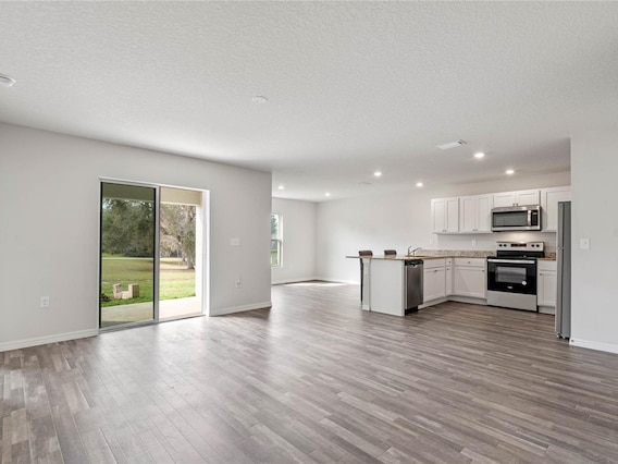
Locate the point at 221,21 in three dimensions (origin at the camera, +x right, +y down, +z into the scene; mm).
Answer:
(-513, -1231, 1991)

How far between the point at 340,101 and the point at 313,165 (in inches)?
103

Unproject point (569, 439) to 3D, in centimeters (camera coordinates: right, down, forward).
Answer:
(159, 126, 210)

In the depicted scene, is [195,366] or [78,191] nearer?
[195,366]

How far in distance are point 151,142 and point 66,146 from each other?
3.13ft

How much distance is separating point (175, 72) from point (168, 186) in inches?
107

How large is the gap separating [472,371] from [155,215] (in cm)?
438

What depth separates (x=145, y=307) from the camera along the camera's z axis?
4910mm

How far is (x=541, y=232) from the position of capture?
6.44 meters

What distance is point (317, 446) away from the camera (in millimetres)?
2007

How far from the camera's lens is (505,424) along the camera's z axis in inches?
88.8

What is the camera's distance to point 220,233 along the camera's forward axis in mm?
5625

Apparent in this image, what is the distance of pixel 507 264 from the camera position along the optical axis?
6.22 meters

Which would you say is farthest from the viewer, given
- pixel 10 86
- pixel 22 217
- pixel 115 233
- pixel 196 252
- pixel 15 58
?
pixel 196 252

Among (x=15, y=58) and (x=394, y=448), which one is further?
(x=15, y=58)

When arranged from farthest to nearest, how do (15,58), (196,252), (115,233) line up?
(196,252), (115,233), (15,58)

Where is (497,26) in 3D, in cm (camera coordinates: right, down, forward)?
(112, -122, 205)

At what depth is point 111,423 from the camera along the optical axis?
225 centimetres

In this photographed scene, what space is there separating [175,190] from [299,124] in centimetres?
293

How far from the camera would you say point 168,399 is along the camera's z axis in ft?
8.50

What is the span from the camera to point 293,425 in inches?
87.6

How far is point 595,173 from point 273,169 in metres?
4.48

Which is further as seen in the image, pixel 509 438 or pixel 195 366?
pixel 195 366
